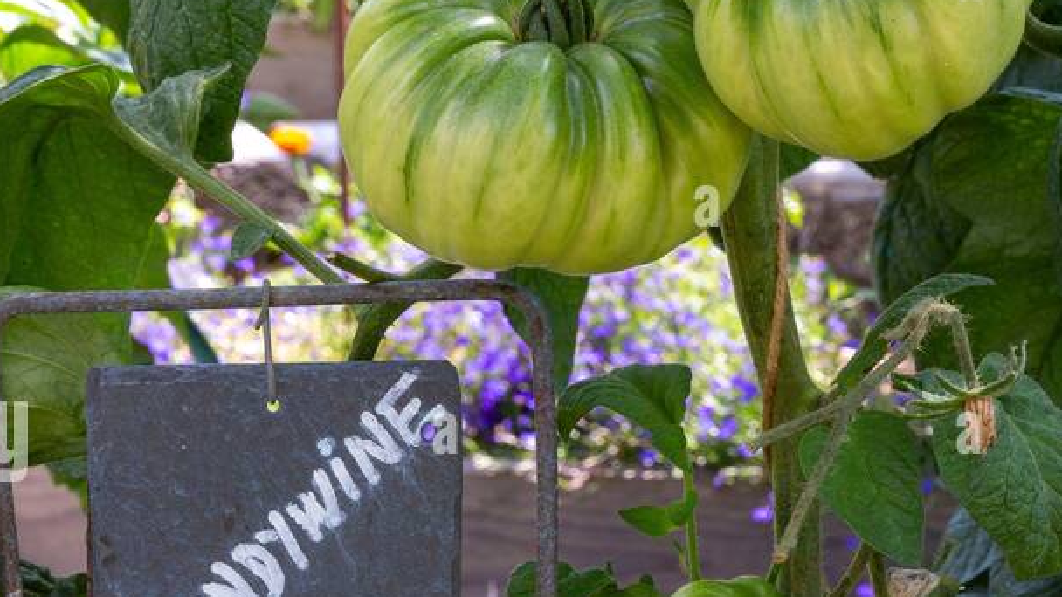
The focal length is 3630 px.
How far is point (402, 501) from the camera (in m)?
0.984
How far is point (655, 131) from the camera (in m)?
0.910
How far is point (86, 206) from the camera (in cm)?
105.1
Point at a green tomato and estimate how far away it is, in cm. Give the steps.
Position in the image: (537, 119)
Endpoints: (346, 70), (741, 166)
Size in the image = sqrt((741 - 346)^2 + (166 - 70)^2) = 406 px
Physical size: about 10.1 cm
Depth = focal length * physical size / size in the image = 3630 * 10.1 / 406 = 90.3 cm
